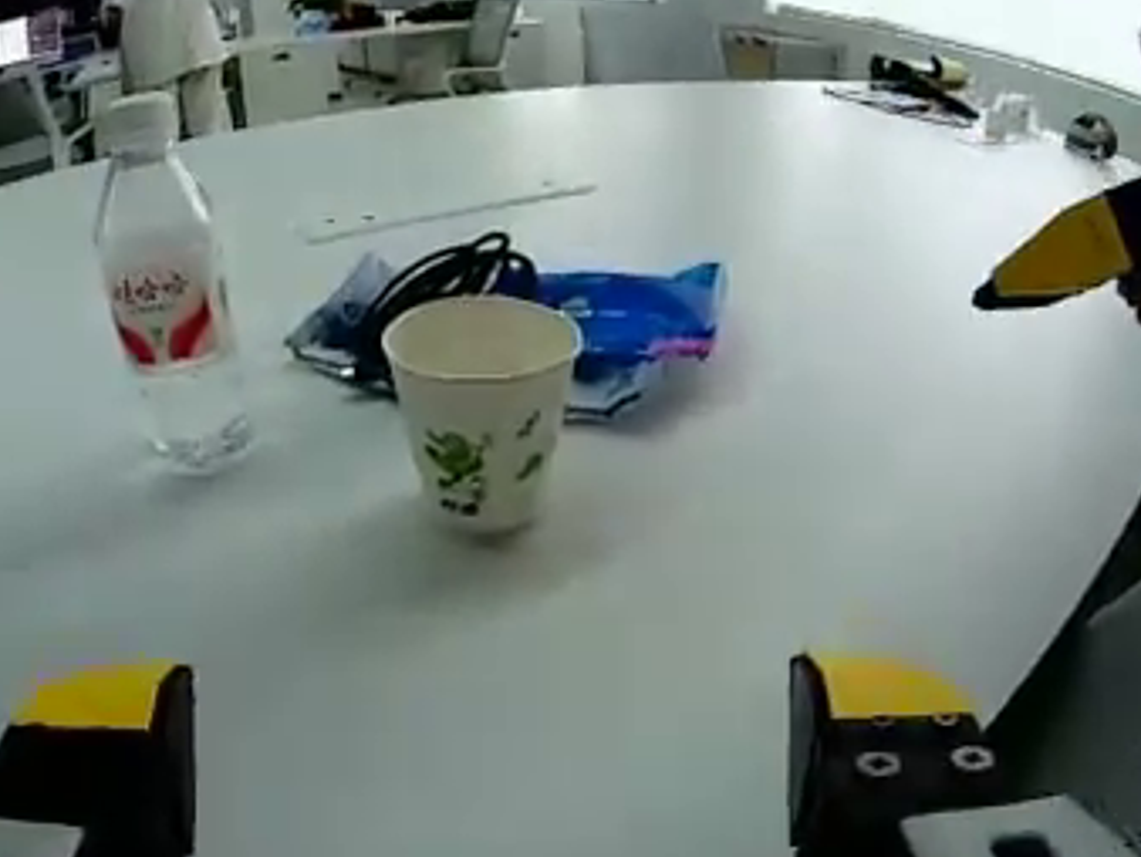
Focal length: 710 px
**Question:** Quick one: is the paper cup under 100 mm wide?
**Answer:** Yes

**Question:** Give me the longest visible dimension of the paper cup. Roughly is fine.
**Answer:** Roughly 89 mm

